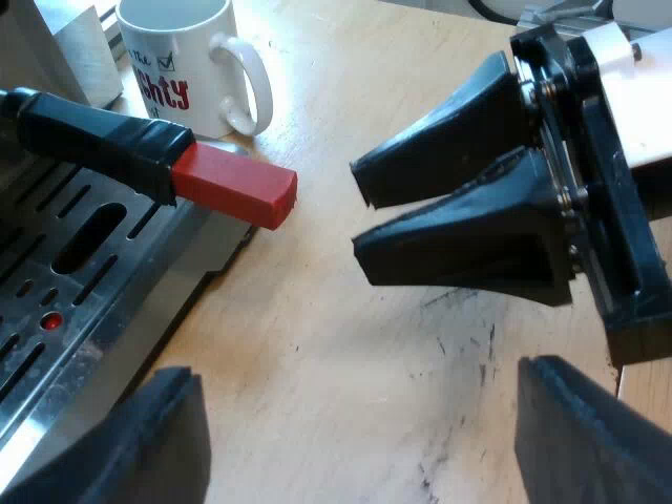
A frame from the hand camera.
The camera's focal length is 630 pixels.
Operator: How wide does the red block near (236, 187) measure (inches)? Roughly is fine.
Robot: I'd put it at 1 in.
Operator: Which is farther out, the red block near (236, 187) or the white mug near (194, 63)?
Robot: That's the white mug.
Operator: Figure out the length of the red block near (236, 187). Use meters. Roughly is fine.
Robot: Somewhere around 0.05 m.
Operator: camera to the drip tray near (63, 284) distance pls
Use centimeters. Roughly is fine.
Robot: 34 cm, roughly.
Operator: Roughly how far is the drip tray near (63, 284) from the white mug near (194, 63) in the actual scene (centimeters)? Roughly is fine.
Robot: roughly 19 cm
